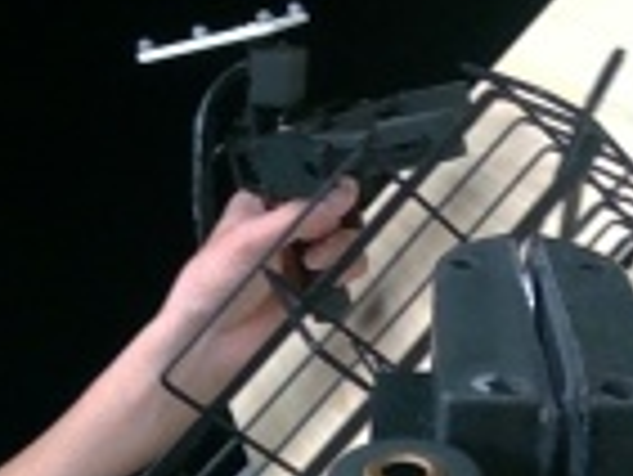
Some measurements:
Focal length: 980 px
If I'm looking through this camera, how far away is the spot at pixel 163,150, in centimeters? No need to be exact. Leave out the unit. 123
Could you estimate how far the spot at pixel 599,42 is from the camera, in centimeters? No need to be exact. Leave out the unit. 56
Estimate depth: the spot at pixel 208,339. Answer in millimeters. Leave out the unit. 532
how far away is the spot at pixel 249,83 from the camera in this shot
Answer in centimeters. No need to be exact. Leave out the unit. 51
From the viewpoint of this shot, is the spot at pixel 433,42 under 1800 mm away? Yes
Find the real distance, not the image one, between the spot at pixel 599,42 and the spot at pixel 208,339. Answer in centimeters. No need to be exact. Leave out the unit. 28
